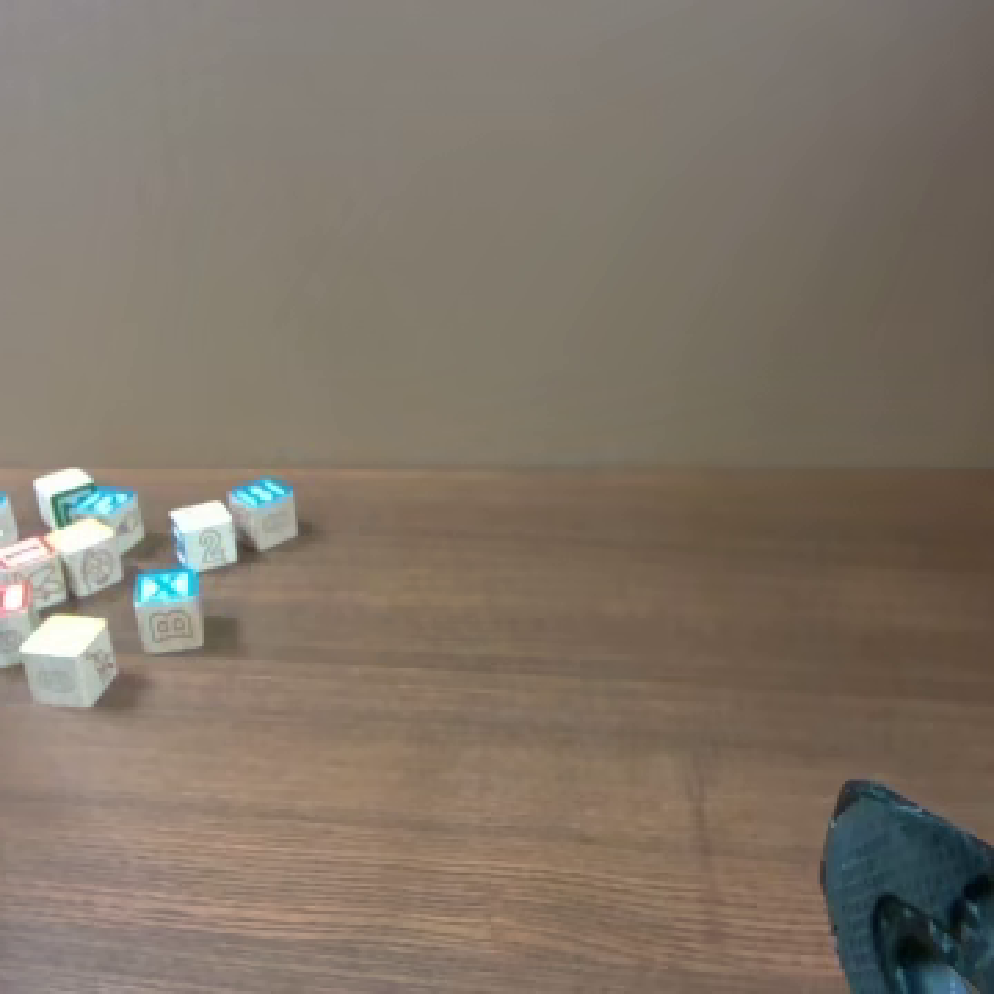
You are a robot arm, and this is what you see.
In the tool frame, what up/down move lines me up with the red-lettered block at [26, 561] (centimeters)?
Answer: Down: 15.9 cm.
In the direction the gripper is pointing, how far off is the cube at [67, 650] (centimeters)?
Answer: 26.3 cm.
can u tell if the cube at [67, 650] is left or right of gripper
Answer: Left.
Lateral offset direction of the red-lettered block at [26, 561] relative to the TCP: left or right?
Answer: Left.
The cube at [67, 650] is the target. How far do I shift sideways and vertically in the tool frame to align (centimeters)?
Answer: Left: 14.8 cm, down: 15.9 cm.
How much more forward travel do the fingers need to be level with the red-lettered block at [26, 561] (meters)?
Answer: 0.345 m.
